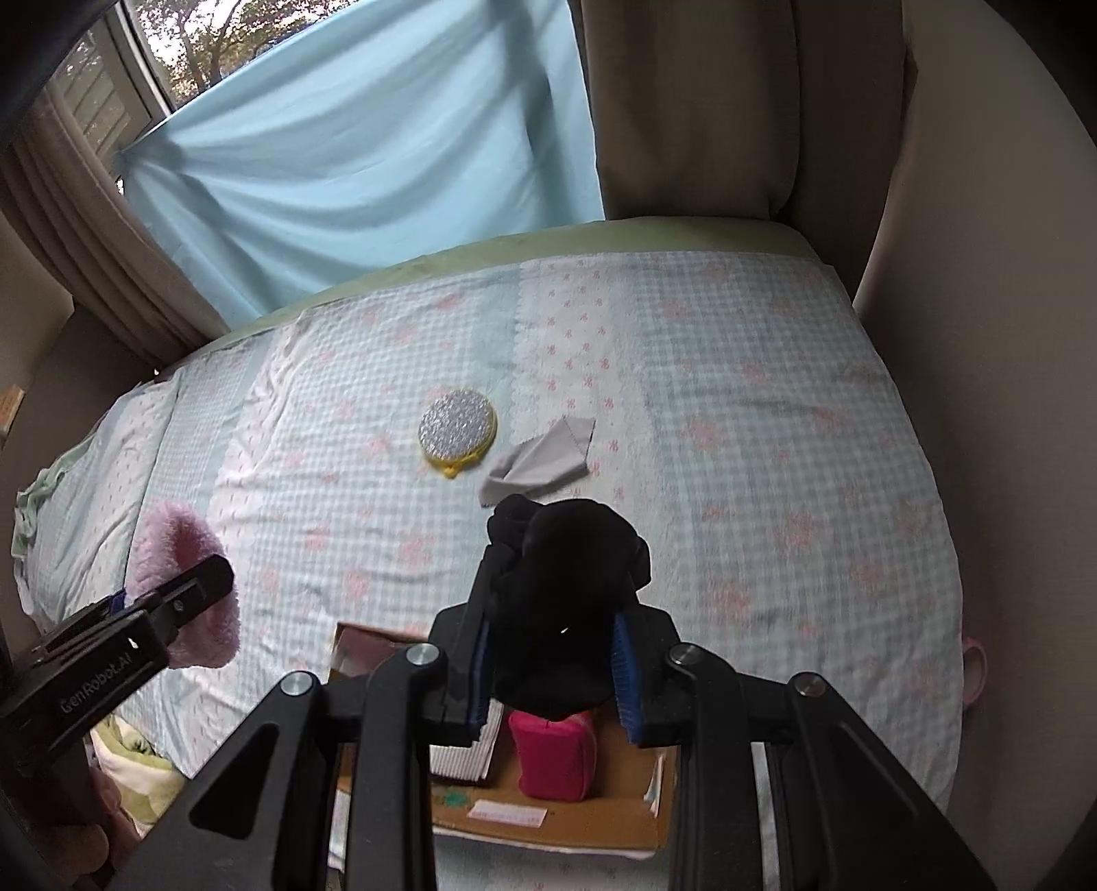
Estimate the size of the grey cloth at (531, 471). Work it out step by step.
Actual size: about 15.1 cm
Opposite edges: (481, 504), (591, 433)
Size in the image = sqrt((591 - 481)^2 + (504 - 433)^2) = 131 px
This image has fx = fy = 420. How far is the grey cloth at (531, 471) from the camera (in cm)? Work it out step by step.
Distance = focal length * actual size / size in the image = 420 * 15.1 / 131 = 48.4 cm
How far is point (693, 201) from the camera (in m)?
0.64
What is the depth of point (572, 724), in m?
0.29
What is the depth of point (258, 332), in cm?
78.0
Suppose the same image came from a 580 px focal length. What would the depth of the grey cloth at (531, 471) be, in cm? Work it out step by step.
Distance = focal length * actual size / size in the image = 580 * 15.1 / 131 = 66.9 cm
